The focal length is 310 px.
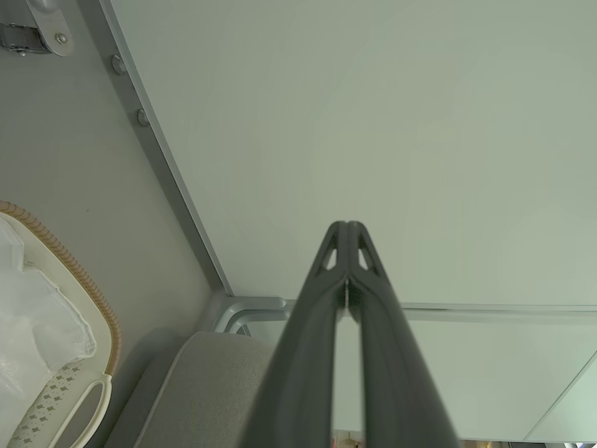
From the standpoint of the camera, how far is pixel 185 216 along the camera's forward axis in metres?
0.855

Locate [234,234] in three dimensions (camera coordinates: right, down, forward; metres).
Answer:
(-0.157, 0.026, 0.795)

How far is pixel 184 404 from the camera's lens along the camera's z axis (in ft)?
1.875

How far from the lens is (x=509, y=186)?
0.546 m

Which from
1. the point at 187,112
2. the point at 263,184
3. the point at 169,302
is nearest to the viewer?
the point at 187,112

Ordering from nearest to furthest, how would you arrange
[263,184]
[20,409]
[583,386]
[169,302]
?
1. [20,409]
2. [263,184]
3. [169,302]
4. [583,386]

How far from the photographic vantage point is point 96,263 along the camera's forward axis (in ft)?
1.968

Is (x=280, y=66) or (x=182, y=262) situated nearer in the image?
(x=280, y=66)

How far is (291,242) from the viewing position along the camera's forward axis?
77.5 centimetres

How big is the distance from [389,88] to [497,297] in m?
0.630

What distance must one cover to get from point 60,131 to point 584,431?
2020mm

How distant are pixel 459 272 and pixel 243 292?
612mm

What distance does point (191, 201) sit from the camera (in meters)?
0.750

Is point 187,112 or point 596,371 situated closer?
point 187,112

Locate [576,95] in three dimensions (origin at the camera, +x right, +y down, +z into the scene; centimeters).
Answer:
(44.8, -20.8, 42.0)

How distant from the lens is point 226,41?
507 mm

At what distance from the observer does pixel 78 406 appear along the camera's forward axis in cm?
41.5

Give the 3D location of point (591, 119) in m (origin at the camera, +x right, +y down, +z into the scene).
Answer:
(0.493, -0.176, 0.434)

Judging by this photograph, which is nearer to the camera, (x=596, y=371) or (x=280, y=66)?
(x=280, y=66)

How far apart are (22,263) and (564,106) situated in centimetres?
79.1

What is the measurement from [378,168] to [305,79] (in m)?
0.218

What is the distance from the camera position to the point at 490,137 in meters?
0.498

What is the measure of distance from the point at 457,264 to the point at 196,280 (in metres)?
0.708
